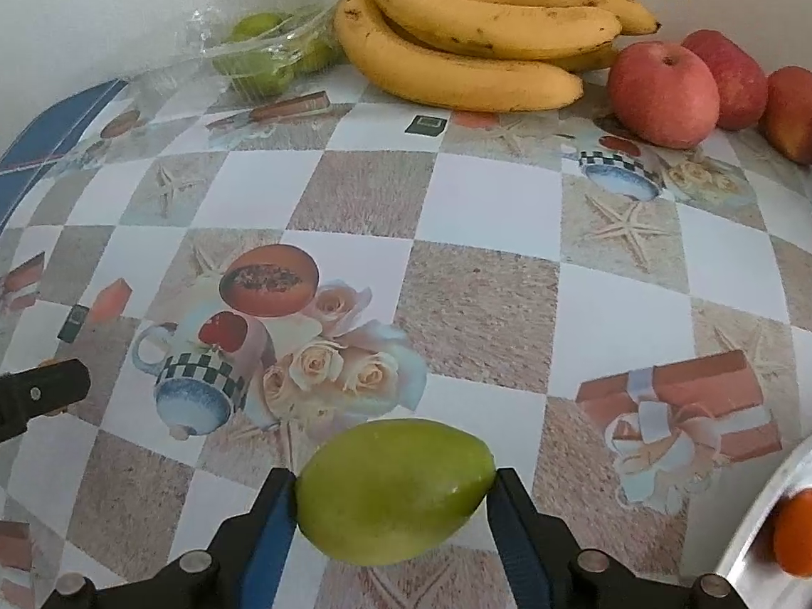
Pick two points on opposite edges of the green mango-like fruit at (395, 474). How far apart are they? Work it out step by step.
True size ~ 3.6 cm
Edge pixels: (392, 419), (400, 561)
Size in pixels = sqrt((400 - 392)**2 + (561 - 419)**2) = 142 px
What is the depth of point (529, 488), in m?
0.149
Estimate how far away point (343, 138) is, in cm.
23.5
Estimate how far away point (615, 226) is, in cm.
18.5
